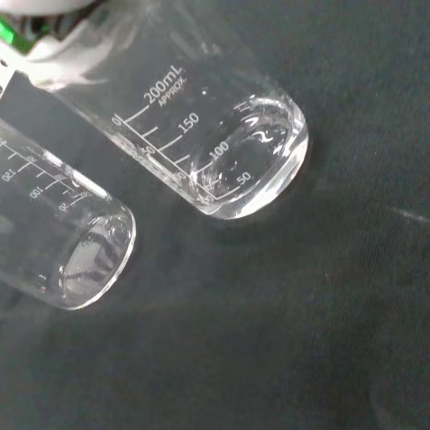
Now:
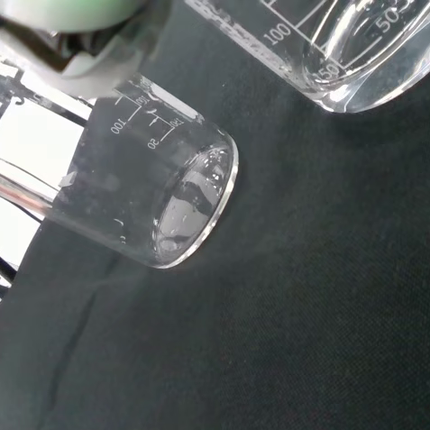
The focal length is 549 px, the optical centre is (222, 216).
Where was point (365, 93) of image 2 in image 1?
[228, 211]
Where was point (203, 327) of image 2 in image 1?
[107, 360]
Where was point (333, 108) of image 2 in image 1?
[207, 214]
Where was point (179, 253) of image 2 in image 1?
[85, 299]
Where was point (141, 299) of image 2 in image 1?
[49, 333]
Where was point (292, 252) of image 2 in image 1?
[176, 311]
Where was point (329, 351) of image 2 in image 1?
[198, 381]
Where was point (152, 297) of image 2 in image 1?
[61, 332]
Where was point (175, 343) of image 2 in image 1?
[83, 371]
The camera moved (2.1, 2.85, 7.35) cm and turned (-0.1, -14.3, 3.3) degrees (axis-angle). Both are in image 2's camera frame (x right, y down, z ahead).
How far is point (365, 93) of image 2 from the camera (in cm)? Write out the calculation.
In image 1: (228, 211)
Lens distortion: small
Corrected for the turn = (228, 211) rotated by (0.1, 14.3, -3.3) degrees = (368, 205)
Shift in y = 205 - 93 = 112 px
Pixels from centre = 205 - 216 = -11 px
Depth = (focal length * move down - pixels from centre * move ahead) / shift = (549 * 2.85 - (-11) * 7.35) / 112 = (1564.65 - (-80.85)) / 112 = 1645.5 / 112 = 14.7 cm
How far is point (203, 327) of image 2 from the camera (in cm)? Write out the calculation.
In image 1: (107, 360)
Lens distortion: small
Corrected for the turn = (107, 360) rotated by (0.1, 14.3, -3.3) degrees = (254, 359)
Shift in x = 254 - 203 = 51 px
Pixels from centre = 254 - 222 = 32 px
Depth = (focal length * move right - pixels from centre * move ahead) / shift = (549 * 2.1 - 32 * 7.35) / 51 = (1152.9 - 235.2) / 51 = 917.7 / 51 = 18.0 cm
